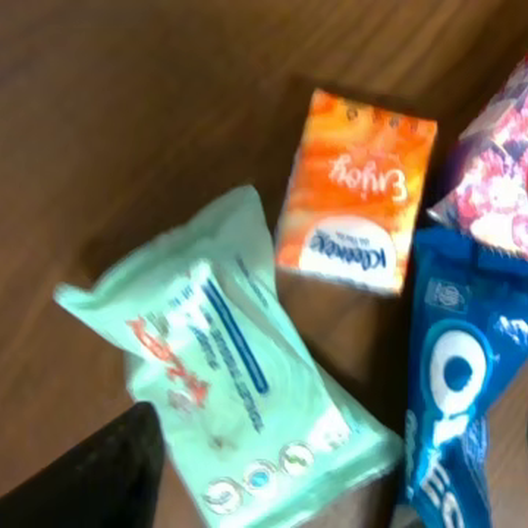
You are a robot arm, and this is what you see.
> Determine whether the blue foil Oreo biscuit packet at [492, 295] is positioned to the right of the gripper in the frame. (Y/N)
Y
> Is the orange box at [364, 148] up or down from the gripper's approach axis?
Up
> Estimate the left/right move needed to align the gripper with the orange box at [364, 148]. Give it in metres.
Right: 0.012 m
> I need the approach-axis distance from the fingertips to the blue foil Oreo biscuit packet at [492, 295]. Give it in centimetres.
Roughly 8.6 cm
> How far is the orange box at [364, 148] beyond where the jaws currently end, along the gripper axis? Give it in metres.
Roughly 0.120 m
